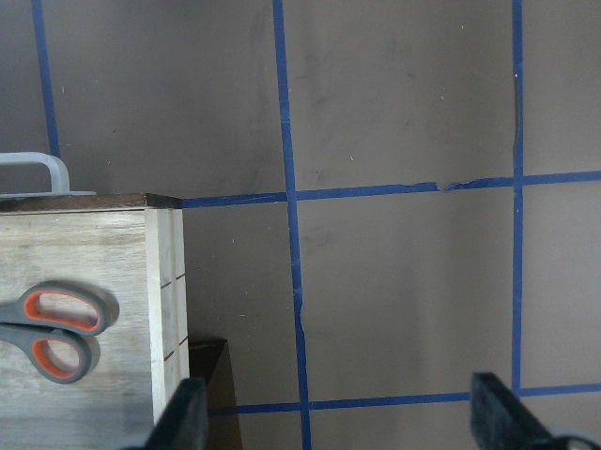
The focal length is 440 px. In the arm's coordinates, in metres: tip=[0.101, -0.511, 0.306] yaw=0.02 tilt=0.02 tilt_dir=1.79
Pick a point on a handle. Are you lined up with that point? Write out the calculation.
Handle: pixel (38, 342)
Going straight down, the gripper lands at: (317, 255)
Error right in the image ≈ -0.228 m
Error up in the image ≈ -0.046 m
Image right, in the arm's axes = (cos(yaw), sin(yaw)) = (cos(0.02), sin(0.02)) = (1.000, 0.020)
Image up, in the arm's axes = (-sin(yaw), cos(yaw)) = (-0.020, 1.000)
Move = error right × image right + error up × image up = -0.228 × (1.000, 0.020) + (-0.046) × (-0.020, 1.000) = (-0.227, -0.051) m
Target = tip + move = (0.101, -0.511) + (-0.227, -0.051) = (-0.126, -0.562) m
Distance to move = √((-0.227)² + (-0.051)²) = 0.233 m
Lined up (within 0.02 m)? 0.233 ≥ 0.02, so no
